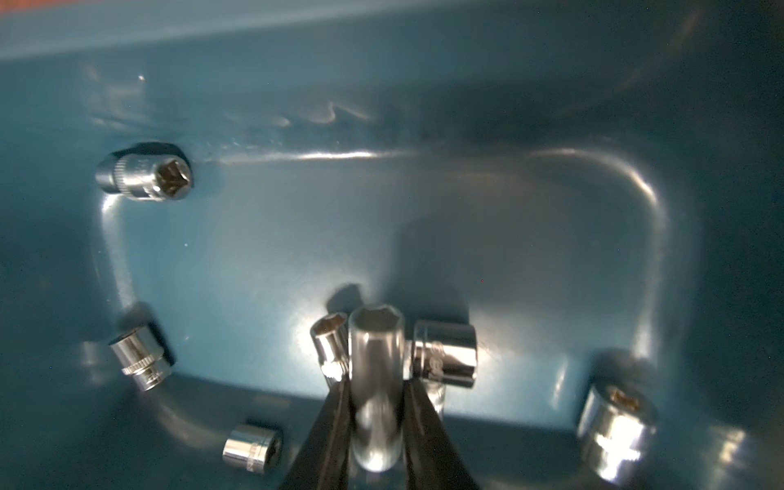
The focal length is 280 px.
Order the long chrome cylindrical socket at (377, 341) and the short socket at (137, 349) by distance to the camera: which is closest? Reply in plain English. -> Between the long chrome cylindrical socket at (377, 341) and the short socket at (137, 349), the one more in the foreground is the long chrome cylindrical socket.
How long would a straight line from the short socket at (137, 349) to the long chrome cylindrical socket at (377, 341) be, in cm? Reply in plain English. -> Measured in 3D, the distance from the short socket at (137, 349) to the long chrome cylindrical socket at (377, 341) is 12.8 centimeters.
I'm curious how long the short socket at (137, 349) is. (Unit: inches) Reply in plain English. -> The longest side of the short socket at (137, 349) is approximately 1.1 inches.
